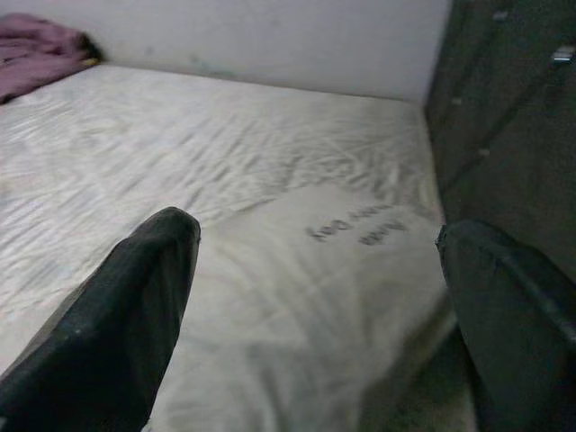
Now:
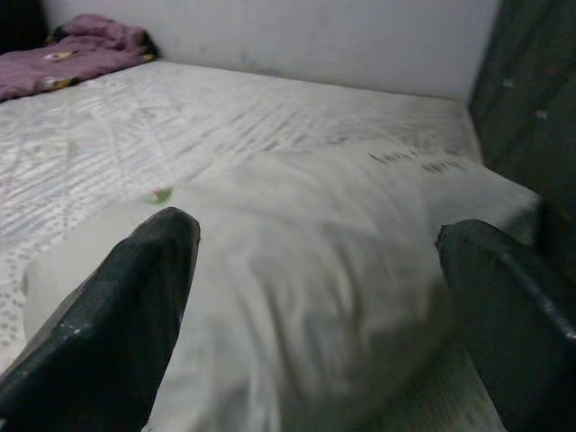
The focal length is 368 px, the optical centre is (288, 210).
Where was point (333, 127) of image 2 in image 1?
[287, 144]
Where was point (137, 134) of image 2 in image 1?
[77, 169]
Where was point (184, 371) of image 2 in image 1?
out of view
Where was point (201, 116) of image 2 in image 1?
[147, 139]
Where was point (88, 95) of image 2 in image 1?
[23, 117]
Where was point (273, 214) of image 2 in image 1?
[196, 336]
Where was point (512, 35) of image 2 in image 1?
[460, 49]
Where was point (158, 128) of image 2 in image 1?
[101, 158]
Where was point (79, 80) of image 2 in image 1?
[12, 96]
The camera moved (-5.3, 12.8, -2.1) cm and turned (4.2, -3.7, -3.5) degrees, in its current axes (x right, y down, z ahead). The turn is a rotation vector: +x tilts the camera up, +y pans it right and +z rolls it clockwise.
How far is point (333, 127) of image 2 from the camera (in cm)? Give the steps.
Same point in image 1: (287, 144)
Lens distortion: small
Without the rotation = (287, 144) rotated by (-4.2, 3.7, 3.5) degrees = (314, 172)
Disparity in y = 172 − 127 = 45 px
Pixels from centre = 172 − 210 = -38 px
Depth = (focal length × move down − pixels from centre × move ahead) ÷ disparity = (368 × 12.8 − (-38) × (-2.1)) ÷ 45 = (4710.4 − 79.8) ÷ 45 = 4630.6 ÷ 45 = 102.9 cm
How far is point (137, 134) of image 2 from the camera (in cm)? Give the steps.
Same point in image 1: (77, 169)
Lens distortion: small
Without the rotation = (77, 169) rotated by (-4.2, 3.7, 3.5) degrees = (111, 185)
Disparity in y = 185 − 134 = 51 px
Pixels from centre = 185 − 210 = -25 px
Depth = (focal length × move down − pixels from centre × move ahead) ÷ disparity = (368 × 12.8 − (-25) × (-2.1)) ÷ 51 = (4710.4 − 52.5) ÷ 51 = 4657.9 ÷ 51 = 91.3 cm
